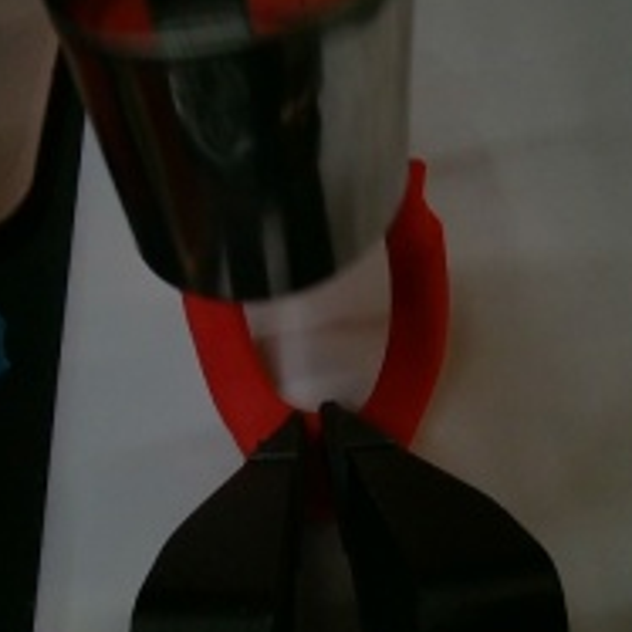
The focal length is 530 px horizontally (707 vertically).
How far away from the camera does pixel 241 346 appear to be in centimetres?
13.4

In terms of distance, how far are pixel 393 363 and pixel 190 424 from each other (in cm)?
6.7

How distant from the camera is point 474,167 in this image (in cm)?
18.7

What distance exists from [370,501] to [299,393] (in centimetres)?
6.1

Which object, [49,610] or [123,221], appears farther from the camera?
[123,221]

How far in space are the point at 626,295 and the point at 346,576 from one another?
0.105m

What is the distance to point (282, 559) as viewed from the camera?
0.083 m

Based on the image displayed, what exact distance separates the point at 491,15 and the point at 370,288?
0.112 meters

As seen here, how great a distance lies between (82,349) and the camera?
175 mm

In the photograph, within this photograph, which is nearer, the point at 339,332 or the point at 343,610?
the point at 343,610

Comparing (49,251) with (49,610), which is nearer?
(49,610)

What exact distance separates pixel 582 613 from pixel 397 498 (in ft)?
0.211

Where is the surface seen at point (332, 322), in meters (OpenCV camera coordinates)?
(0.005, 0.002, 0.166)

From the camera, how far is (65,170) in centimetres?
21.5

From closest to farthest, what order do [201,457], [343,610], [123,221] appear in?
[343,610] → [201,457] → [123,221]

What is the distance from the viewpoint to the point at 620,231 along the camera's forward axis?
0.552 ft

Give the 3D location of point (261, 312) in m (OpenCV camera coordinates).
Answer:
(-0.017, -0.001, 0.171)

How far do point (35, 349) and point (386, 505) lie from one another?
14.0cm

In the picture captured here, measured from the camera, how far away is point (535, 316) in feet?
0.524

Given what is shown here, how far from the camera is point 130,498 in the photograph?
15.2 centimetres

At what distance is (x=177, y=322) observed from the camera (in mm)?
176

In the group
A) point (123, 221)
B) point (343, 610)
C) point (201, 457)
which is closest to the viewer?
point (343, 610)

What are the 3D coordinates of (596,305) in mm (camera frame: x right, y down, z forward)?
(84, -2, 158)
